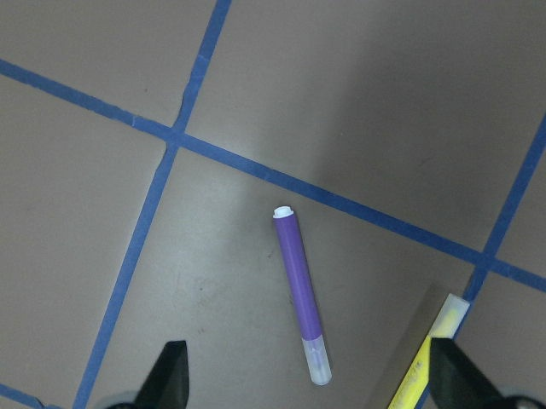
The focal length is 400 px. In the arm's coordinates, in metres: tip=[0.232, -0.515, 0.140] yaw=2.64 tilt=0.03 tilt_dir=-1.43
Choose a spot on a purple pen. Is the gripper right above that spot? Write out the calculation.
Purple pen: pixel (300, 292)
Going straight down, the gripper lands at: (297, 274)
Error right in the image ~ 0.001 m
Error up in the image ~ -0.013 m
Image right, in the arm's axes = (cos(yaw), sin(yaw)) = (cos(2.64), sin(2.64)) = (-0.877, 0.481)
Image up, in the arm's axes = (-sin(yaw), cos(yaw)) = (-0.481, -0.877)
Move = error right * image right + error up * image up = 0.001 * (-0.877, 0.481) + (-0.013) * (-0.481, -0.877) = (0.005, 0.012) m
New position = tip + move = (0.232, -0.515) + (0.005, 0.012) = (0.237, -0.503) m
Length of the move = sqrt(0.005**2 + 0.012**2) = 0.013 m
Lined up (within 0.02 m)? 0.013 < 0.02, so yes
